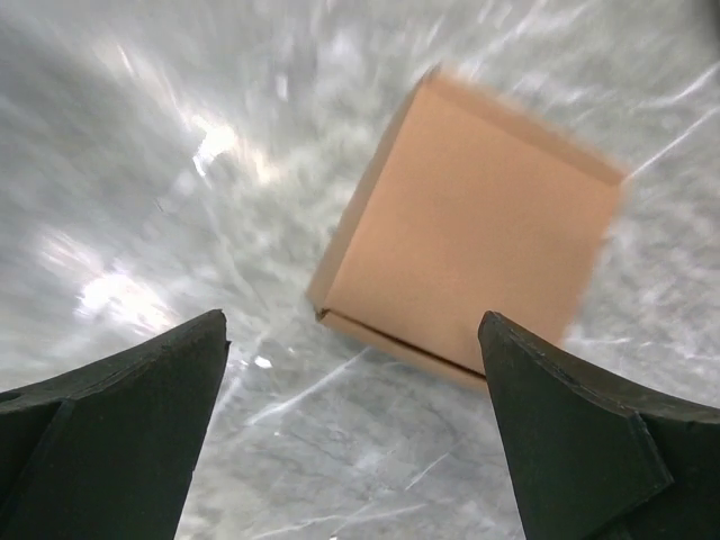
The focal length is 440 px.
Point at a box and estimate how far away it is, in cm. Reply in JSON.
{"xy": [478, 213], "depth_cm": 18.2}
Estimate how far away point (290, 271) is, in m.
0.23
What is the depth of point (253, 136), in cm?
22.5
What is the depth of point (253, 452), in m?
0.23
